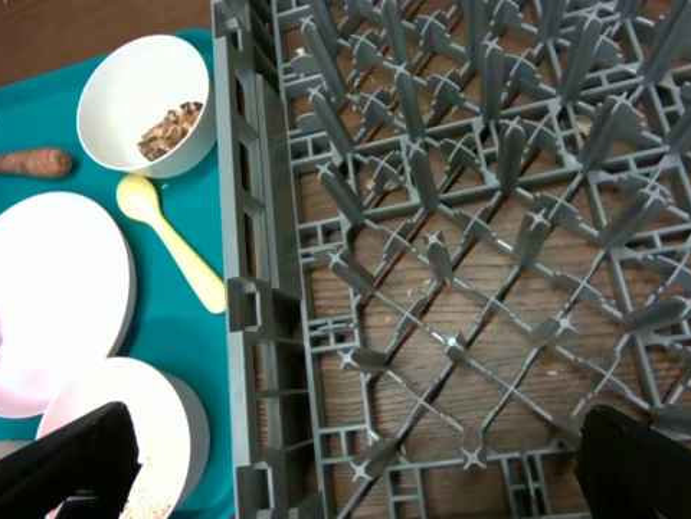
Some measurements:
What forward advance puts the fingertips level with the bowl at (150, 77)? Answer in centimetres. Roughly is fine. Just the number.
36
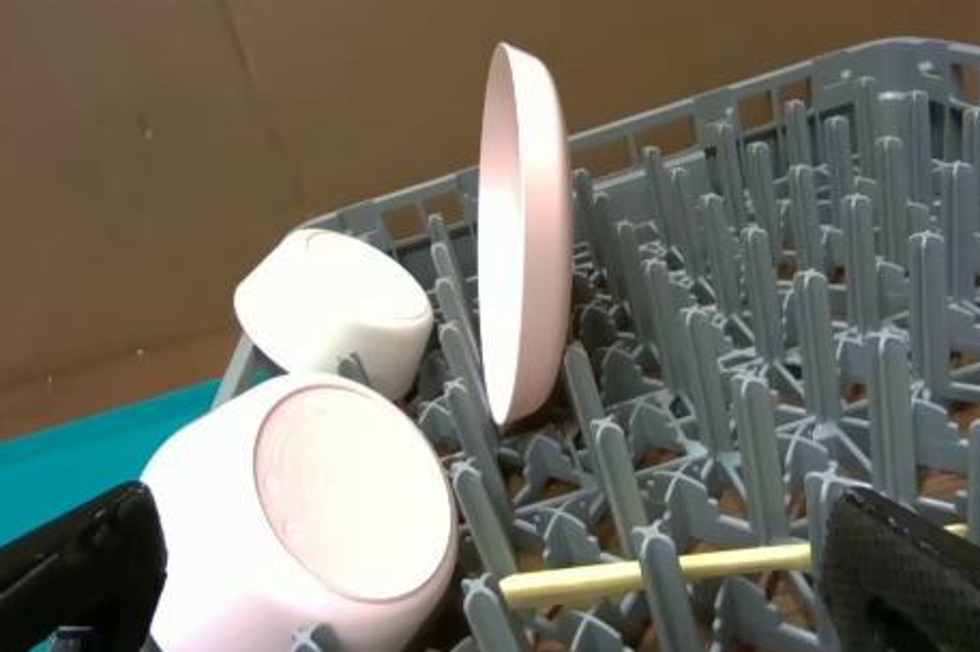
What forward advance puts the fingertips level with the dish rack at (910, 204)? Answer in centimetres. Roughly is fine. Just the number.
34
